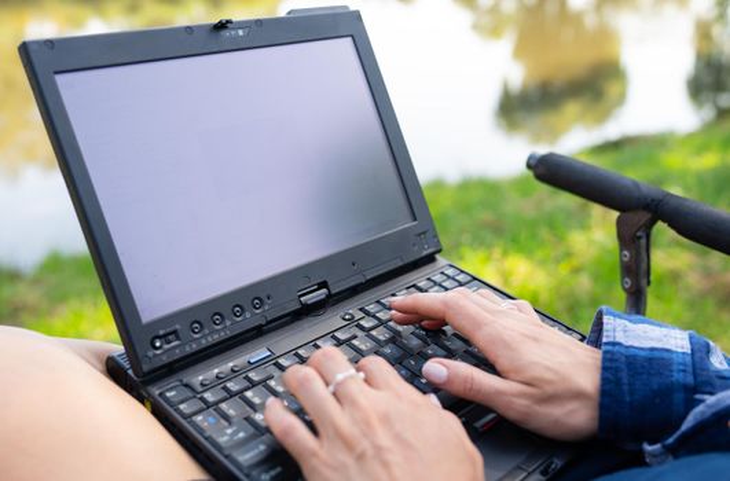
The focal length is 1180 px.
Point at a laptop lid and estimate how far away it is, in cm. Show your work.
Location: (230, 172)
Edges: (52, 143), (424, 205)
Size in pixels = sqrt((424 - 52)^2 + (205 - 143)^2) = 377 px
Physical size ≈ 26.2 cm
Distance from the camera = focal length * physical size / size in pixels = 1180 * 26.2 / 377 = 82.0 cm
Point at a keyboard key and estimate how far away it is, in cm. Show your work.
Location: (255, 452)
Edges: (235, 461), (275, 441)
Size in pixels = sqrt((275 - 235)^2 + (461 - 441)^2) = 45 px
Physical size ≈ 2.6 cm
Distance from the camera = focal length * physical size / size in pixels = 1180 * 2.6 / 45 = 68.2 cm
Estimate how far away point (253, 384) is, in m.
0.759
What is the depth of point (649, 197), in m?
0.921
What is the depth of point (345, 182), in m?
0.884
